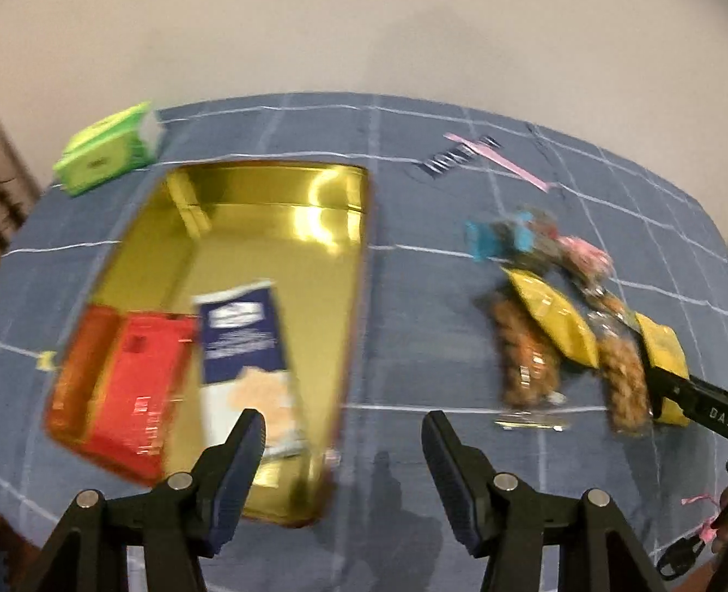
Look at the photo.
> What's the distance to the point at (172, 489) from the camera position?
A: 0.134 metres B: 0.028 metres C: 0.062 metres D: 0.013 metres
C
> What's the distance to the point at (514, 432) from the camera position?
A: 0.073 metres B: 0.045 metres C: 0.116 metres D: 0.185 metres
D
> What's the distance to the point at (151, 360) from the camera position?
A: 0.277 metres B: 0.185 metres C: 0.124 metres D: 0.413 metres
B
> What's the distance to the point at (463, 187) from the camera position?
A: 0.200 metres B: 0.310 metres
B
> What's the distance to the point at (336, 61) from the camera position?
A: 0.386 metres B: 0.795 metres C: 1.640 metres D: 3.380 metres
A
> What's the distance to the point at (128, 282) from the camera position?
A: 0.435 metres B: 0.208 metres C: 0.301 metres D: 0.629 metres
B
